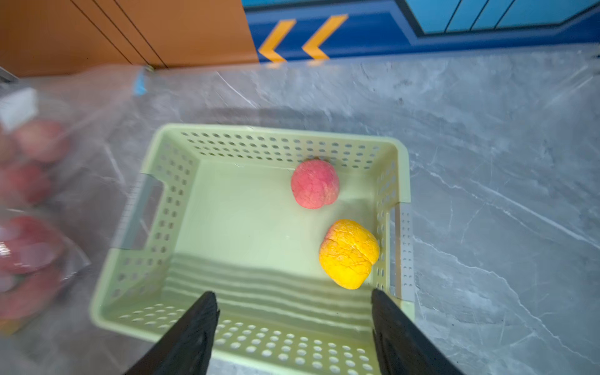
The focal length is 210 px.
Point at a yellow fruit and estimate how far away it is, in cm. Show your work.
Position in the image: (348, 253)
Edge pixels: (331, 278), (364, 228)
Apparent span = √((364 - 331)² + (278 - 228)²) = 60 px
Physical span ≈ 6.1 cm
Distance from the camera = focal length · physical span / apparent span = 210 · 6.1 / 60 = 21.4 cm
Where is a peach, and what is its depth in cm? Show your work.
Position in the image: (315, 180)
Edge pixels: (307, 160), (322, 205)
Apparent span = √((322 - 307)² + (205 - 160)²) = 47 px
Physical span ≈ 5.4 cm
Distance from the camera = focal length · physical span / apparent span = 210 · 5.4 / 47 = 24.1 cm
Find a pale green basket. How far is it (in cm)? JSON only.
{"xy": [234, 240], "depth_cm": 28.9}
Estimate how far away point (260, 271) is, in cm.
27.3
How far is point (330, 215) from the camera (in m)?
0.283
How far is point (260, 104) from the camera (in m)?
0.361
